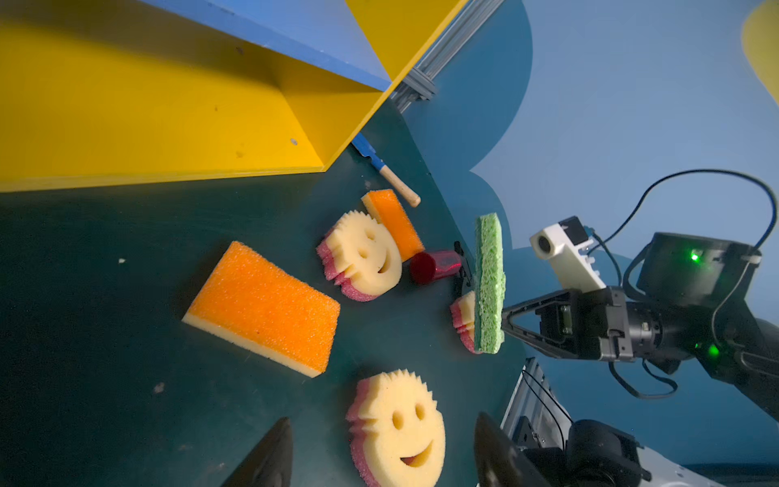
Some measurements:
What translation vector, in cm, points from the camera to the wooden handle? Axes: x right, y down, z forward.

1.4, -15.7, 48.9

